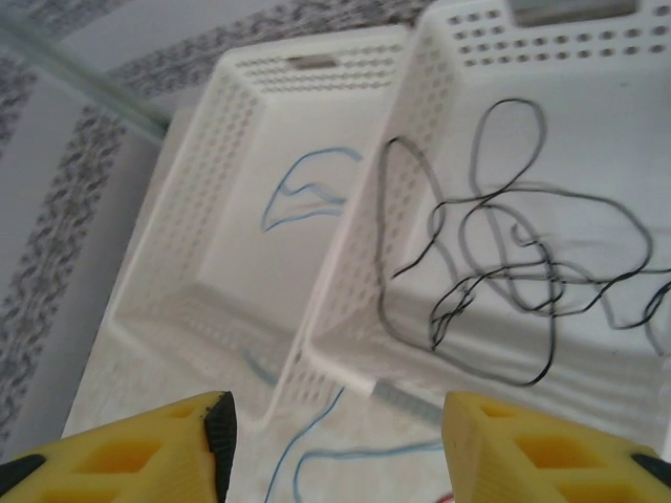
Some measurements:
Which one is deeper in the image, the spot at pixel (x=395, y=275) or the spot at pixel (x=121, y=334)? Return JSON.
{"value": "spot at pixel (x=121, y=334)"}
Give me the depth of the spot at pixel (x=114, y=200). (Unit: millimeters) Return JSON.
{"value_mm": 665}
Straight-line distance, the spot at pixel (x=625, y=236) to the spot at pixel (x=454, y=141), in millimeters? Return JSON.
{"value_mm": 156}
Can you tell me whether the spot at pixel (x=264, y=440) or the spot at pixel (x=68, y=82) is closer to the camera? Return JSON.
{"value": "spot at pixel (x=264, y=440)"}
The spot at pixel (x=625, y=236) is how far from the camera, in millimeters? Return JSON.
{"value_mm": 275}
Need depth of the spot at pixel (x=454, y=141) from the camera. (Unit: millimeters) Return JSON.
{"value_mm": 367}
